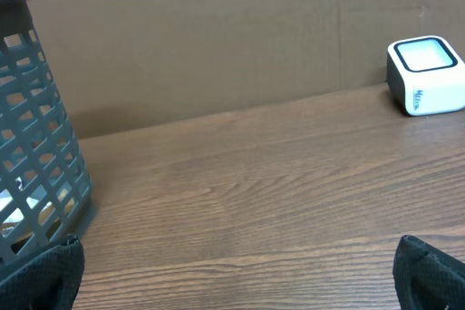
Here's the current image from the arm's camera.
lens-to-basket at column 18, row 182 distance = 28 cm
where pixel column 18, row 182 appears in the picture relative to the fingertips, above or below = above
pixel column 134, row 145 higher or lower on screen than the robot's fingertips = higher
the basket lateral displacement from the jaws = 21 cm to the left
